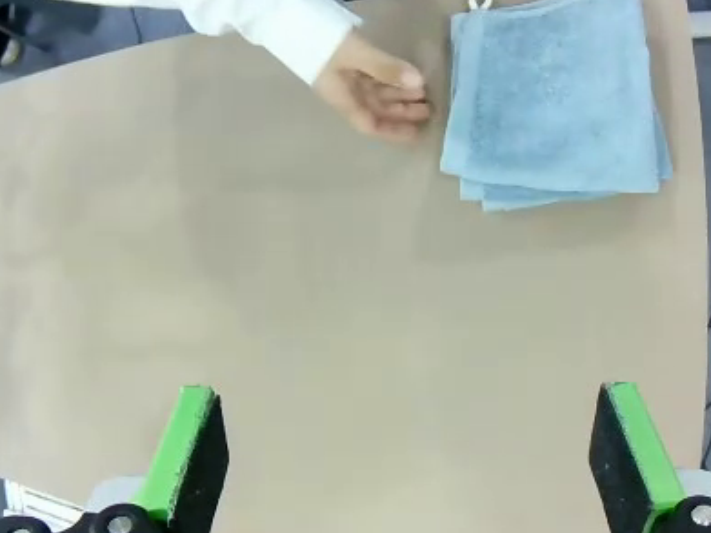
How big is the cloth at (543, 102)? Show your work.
Real span ≈ 18.1 cm
Endpoints: (448, 120), (649, 84)
Span in the image = √((649 - 448)² + (120 - 84)²) = 204 px
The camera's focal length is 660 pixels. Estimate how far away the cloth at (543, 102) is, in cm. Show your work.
Distance = focal length × real span / span in the image = 660 × 18.1 / 204 = 58.6 cm
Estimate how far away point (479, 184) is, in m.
0.583
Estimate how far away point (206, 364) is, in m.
0.705
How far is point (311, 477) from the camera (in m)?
0.653
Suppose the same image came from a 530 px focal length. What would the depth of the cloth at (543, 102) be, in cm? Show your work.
Distance = focal length × real span / span in the image = 530 × 18.1 / 204 = 47.0 cm
